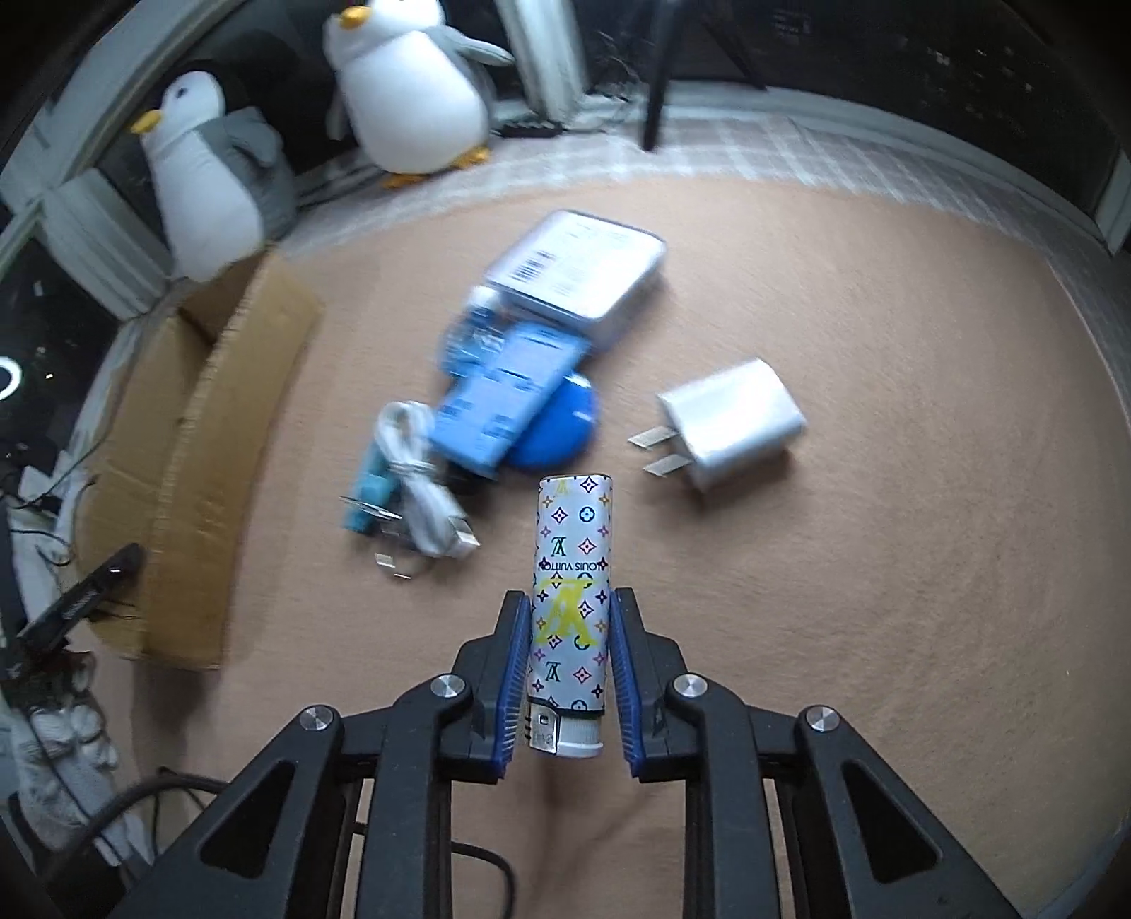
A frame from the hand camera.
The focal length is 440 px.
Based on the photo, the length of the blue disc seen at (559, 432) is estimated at 0.04 meters.
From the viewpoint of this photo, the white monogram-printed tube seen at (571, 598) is 0.11 meters away.
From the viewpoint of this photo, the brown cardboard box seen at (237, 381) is 0.19 meters away.
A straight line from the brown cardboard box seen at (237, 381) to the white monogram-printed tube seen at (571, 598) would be 0.22 meters long.
